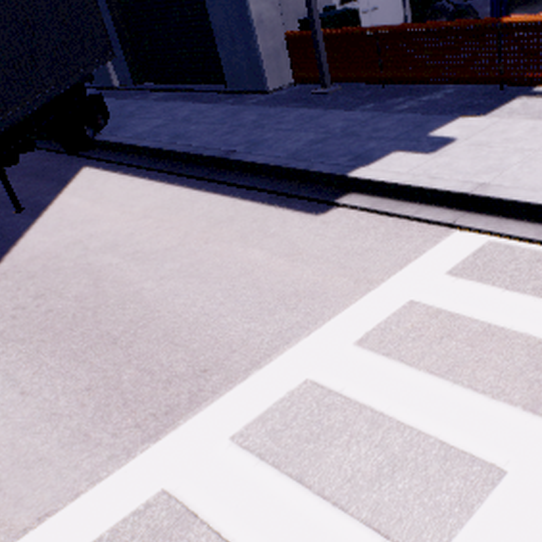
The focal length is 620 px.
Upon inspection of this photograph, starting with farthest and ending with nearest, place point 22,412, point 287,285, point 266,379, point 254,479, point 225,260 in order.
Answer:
point 225,260
point 287,285
point 22,412
point 266,379
point 254,479

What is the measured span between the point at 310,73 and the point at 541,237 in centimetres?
1048

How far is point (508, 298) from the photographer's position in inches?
212

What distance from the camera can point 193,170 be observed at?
11.2m

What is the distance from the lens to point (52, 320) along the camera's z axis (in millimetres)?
7200

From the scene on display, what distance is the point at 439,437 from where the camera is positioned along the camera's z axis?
4.09 meters

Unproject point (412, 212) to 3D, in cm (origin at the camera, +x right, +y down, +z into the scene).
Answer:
(176, -71, 744)

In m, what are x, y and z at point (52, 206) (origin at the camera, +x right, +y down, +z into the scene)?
(-3.65, -1.06, 11.24)

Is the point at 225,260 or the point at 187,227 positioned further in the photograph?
the point at 187,227

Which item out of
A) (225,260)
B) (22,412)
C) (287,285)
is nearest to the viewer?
(22,412)

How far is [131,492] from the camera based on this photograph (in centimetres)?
439

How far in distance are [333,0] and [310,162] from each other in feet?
31.0

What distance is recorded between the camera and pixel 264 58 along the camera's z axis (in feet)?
50.8

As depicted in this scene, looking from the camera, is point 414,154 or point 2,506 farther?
point 414,154

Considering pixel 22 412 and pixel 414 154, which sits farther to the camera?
pixel 414 154

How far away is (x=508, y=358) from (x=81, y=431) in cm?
349

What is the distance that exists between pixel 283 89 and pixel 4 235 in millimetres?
8275

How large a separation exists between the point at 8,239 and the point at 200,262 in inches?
157

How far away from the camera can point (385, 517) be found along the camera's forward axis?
3.61 metres

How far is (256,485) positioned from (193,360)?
1826mm

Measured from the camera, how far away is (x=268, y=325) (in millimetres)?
5982

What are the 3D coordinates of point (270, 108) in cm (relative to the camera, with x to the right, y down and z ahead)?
(7, -345, 1353)

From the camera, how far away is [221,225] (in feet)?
28.4
